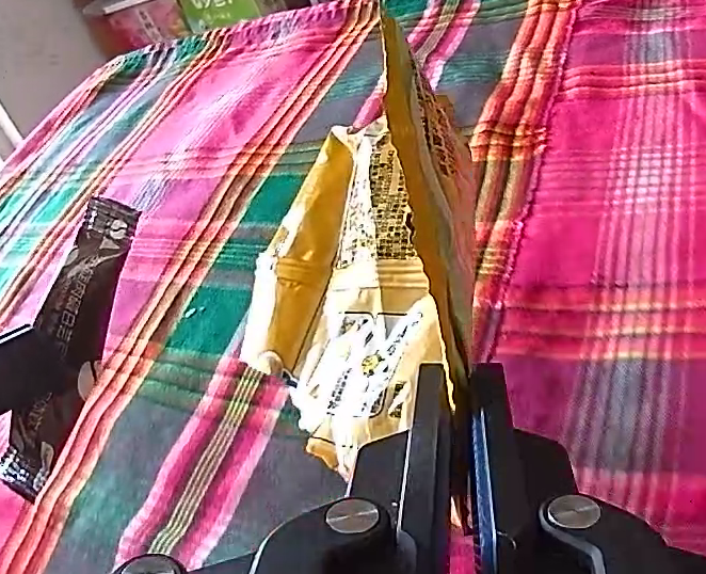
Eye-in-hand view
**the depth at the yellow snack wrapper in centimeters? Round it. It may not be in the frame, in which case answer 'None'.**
Approx. 17 cm

